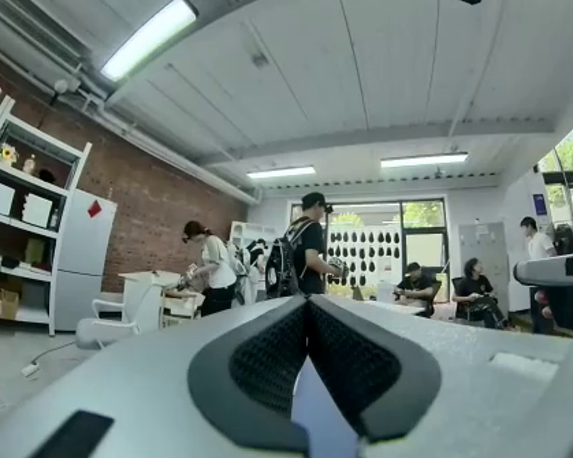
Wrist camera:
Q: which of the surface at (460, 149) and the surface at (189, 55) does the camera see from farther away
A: The surface at (460, 149)
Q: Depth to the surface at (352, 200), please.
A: 4.88 m
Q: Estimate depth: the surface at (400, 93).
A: 1.79 m
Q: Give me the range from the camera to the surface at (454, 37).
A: 0.96 m
